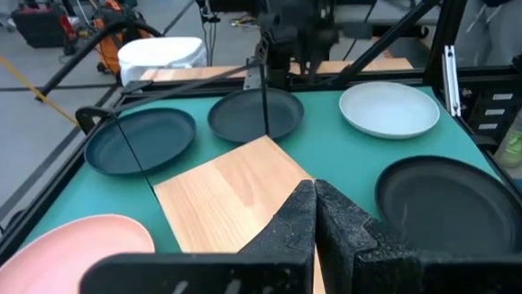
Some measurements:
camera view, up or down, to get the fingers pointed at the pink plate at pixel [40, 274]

down

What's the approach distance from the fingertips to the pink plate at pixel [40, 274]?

7.3 inches

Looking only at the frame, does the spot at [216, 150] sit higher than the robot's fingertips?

yes

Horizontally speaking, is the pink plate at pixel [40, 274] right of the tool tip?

no

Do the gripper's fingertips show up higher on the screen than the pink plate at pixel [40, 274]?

yes

